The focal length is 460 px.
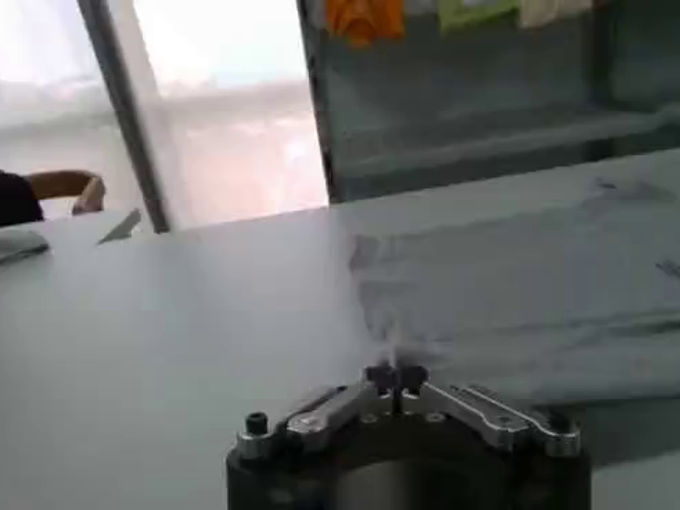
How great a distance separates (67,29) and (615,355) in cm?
193.6

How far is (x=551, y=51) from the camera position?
1.465 meters

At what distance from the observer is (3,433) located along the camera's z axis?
322 millimetres

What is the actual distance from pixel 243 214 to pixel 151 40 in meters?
0.679

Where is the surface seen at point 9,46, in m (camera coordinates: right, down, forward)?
(-1.142, -0.721, 1.647)

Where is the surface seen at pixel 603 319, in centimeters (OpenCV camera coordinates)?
(19.3, 4.7, 32.2)

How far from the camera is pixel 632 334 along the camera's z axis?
11.85 inches

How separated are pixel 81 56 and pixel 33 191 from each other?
0.504 m

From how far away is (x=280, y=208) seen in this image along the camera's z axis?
1.833m

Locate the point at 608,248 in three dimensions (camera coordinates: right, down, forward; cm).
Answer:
(25.5, -0.6, 41.8)

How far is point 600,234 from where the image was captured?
1.468ft

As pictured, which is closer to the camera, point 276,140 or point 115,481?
point 115,481

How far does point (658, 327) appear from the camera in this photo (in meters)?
0.302

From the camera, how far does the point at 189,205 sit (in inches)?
72.87

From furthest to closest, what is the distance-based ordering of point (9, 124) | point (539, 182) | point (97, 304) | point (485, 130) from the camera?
point (9, 124), point (485, 130), point (539, 182), point (97, 304)

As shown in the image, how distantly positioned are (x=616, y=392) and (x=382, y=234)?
32.3 centimetres

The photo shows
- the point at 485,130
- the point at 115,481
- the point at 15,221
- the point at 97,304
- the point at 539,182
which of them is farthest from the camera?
the point at 15,221

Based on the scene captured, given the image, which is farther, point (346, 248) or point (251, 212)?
point (251, 212)

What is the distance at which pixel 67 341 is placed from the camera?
0.426 metres

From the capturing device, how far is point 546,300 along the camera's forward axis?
0.357m

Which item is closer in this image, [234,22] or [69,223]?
[69,223]

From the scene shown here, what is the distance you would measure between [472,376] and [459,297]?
0.105 metres

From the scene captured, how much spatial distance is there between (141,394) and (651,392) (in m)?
0.334
